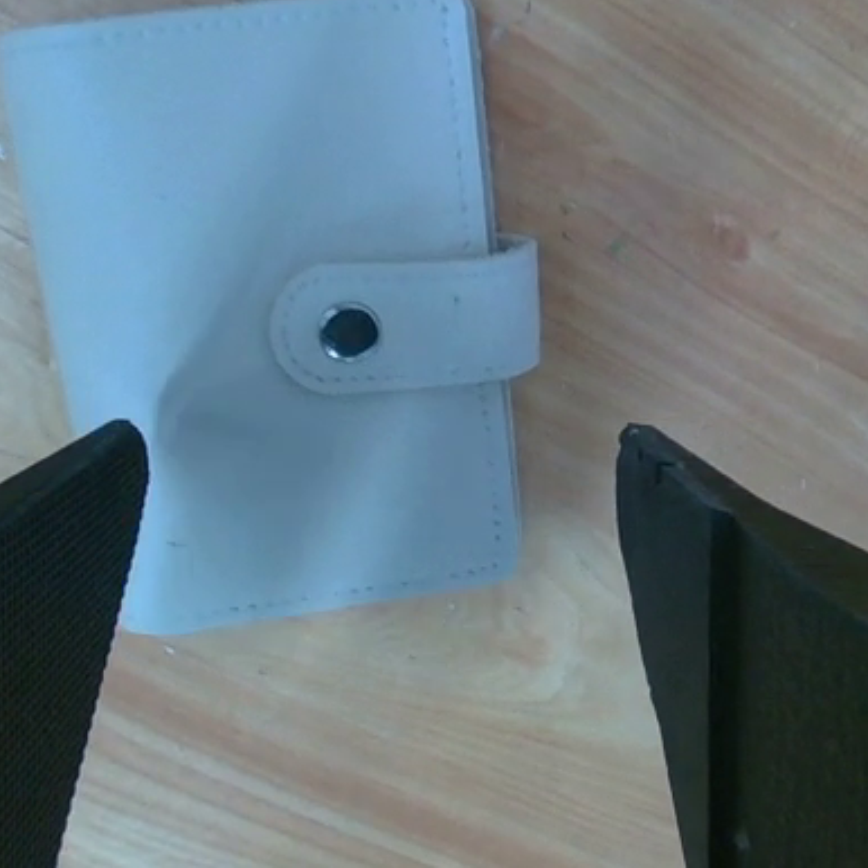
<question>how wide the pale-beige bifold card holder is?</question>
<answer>0.081 meters</answer>
